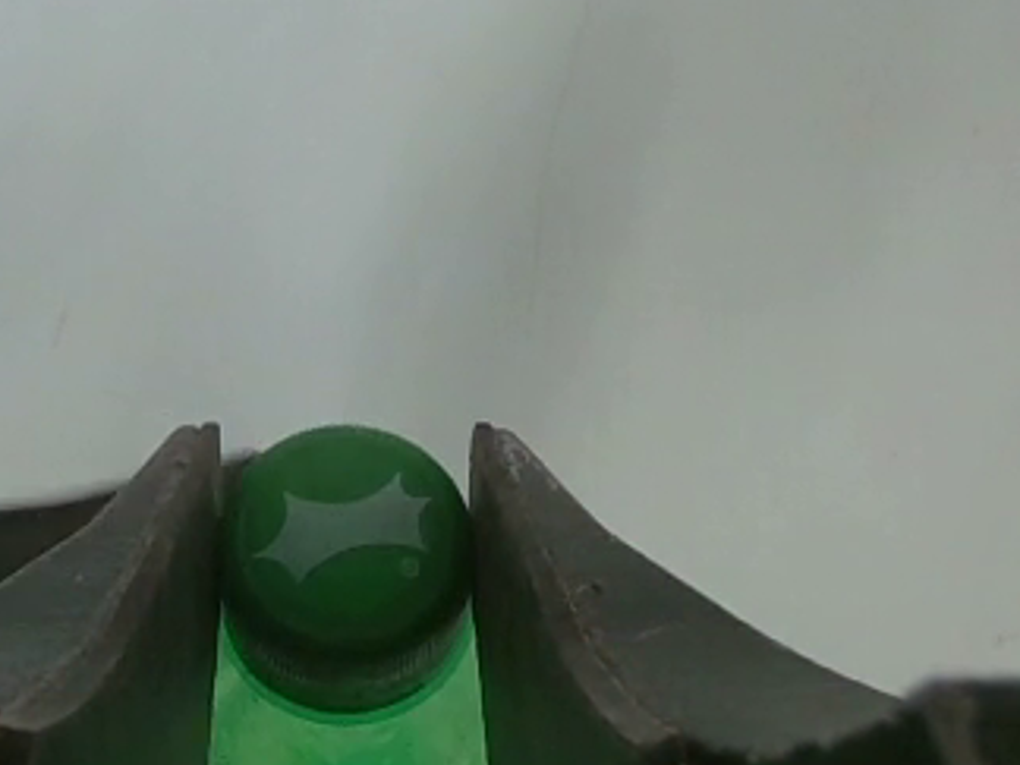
Question: In which direction, right or left, would the green cap located at [347, 521] travel across the frame if it were brought toward the middle?
Answer: Right.

Question: Going by the picture, should the green cap located at [347, 521] be shifted left or right to make it more off-centre?
Answer: Left.

